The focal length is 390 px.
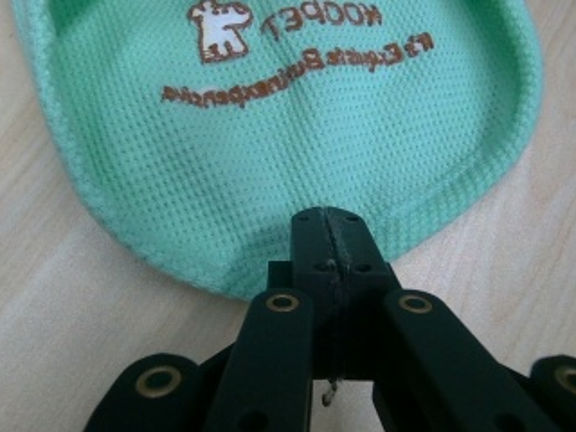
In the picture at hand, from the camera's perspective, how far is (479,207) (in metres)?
0.127

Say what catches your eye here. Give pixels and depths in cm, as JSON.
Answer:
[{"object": "mint-green pet shirt", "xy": [287, 135], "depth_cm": 10.9}]

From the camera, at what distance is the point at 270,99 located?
0.116 metres

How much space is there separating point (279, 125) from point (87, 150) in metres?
0.050

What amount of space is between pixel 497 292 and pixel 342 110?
7.4 cm

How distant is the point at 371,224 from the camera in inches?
3.94

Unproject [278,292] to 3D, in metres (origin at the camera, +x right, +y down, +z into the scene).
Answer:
(-0.002, 0.014, 0.073)

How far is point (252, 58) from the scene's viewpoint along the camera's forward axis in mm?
126

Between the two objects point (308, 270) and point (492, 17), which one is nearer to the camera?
point (308, 270)

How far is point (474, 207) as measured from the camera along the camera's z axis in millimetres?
126

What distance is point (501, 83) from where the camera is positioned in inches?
5.36

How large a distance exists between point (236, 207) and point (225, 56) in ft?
0.145

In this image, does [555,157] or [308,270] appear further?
[555,157]

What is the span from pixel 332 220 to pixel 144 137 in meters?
0.050

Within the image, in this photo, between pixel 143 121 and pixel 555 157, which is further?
pixel 555 157

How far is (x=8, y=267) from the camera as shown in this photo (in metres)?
0.104

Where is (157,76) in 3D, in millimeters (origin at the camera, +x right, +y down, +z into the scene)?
(-34, -36, 101)

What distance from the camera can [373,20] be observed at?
136 mm
